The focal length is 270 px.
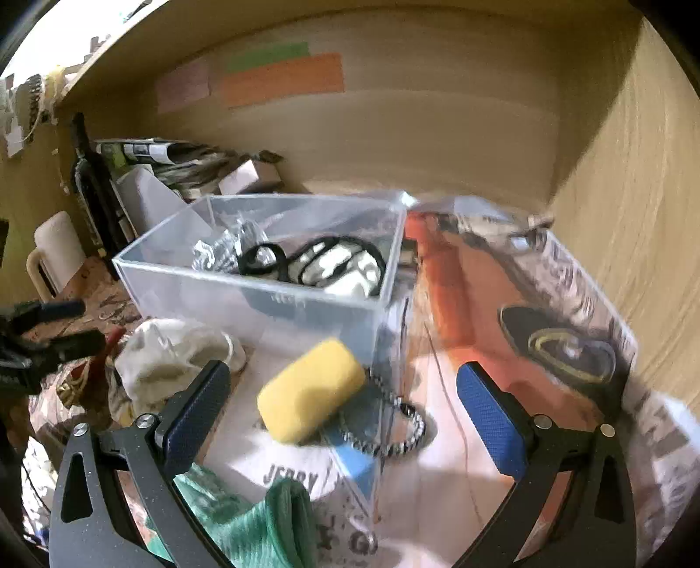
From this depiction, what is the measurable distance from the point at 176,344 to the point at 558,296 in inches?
14.24

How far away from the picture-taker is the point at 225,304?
0.179 metres

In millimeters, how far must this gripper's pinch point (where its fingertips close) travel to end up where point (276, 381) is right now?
44

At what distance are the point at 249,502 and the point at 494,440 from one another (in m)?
0.131

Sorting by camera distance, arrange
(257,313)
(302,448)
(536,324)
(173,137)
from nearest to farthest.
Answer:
(302,448)
(257,313)
(536,324)
(173,137)

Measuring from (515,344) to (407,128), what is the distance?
12.05 inches

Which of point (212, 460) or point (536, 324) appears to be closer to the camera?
point (212, 460)

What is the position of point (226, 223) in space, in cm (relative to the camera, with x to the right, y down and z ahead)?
(-15.6, -8.8, 32.9)

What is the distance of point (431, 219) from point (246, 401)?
356mm

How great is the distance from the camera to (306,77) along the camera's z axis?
0.301m

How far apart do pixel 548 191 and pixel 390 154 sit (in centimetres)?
25.2

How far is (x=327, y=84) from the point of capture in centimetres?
30.4

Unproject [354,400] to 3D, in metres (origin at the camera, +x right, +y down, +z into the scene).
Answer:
(0.007, 0.073, 0.167)

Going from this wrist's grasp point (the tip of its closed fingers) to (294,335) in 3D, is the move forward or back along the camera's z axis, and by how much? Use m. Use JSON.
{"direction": "forward", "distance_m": 0.050}

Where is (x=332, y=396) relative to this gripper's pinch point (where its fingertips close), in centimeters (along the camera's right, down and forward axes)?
(-0.7, 2.0, 0.5)

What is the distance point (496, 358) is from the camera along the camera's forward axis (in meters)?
0.183

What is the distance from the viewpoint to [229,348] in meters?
0.165

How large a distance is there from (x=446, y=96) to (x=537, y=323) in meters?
0.304

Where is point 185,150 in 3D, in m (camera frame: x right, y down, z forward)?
(-0.255, -0.226, 0.339)

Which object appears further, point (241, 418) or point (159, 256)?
point (159, 256)

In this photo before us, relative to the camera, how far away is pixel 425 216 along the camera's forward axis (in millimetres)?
393

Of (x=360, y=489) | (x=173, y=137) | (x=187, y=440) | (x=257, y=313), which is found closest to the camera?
(x=187, y=440)

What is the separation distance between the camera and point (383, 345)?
20.9cm

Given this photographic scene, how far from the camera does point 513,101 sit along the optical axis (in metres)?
0.243

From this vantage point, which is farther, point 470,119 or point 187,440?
point 470,119

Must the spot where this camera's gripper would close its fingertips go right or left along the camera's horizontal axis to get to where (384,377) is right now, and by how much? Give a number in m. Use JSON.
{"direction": "right", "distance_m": 0.028}

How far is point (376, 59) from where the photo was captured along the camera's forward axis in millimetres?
264
